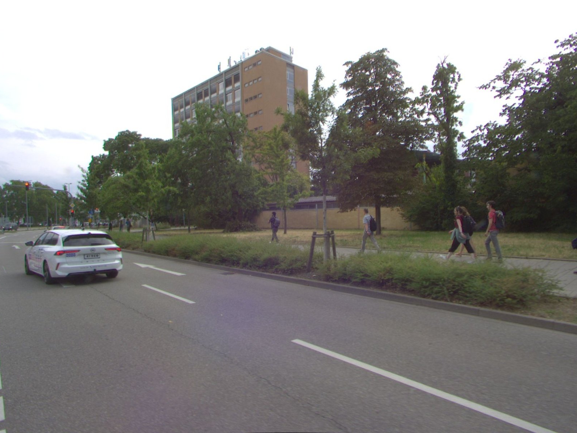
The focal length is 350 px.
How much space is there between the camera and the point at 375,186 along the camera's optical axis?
798 inches

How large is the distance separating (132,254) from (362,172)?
13.3 metres

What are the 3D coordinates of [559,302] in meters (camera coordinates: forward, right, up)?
(6.18, 4.72, -1.45)

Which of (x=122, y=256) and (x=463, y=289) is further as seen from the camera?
(x=122, y=256)

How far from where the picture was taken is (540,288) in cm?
611

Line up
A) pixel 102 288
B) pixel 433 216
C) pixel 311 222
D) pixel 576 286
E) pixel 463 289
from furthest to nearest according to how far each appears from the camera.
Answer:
pixel 311 222 → pixel 433 216 → pixel 102 288 → pixel 576 286 → pixel 463 289

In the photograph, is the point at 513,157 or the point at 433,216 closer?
the point at 513,157

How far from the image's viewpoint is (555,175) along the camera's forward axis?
1738 centimetres

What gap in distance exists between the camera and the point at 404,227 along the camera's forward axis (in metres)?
31.3

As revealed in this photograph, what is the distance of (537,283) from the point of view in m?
5.97

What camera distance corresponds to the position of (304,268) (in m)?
10.4

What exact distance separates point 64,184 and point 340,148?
166 feet

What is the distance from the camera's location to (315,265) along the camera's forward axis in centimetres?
1047

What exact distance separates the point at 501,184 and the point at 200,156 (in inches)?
965

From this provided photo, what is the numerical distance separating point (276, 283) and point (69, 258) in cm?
518

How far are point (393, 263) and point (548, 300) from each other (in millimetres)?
2712

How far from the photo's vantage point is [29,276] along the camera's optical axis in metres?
10.6

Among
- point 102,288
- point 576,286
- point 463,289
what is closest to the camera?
point 463,289

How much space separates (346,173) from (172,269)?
710cm

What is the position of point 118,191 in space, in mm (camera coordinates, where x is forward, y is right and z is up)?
(41707, -20097, 2860)

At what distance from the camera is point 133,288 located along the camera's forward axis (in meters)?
8.45

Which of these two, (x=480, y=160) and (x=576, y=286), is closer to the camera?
(x=576, y=286)

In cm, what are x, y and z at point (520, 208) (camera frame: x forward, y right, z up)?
(2150, 1400, 48)
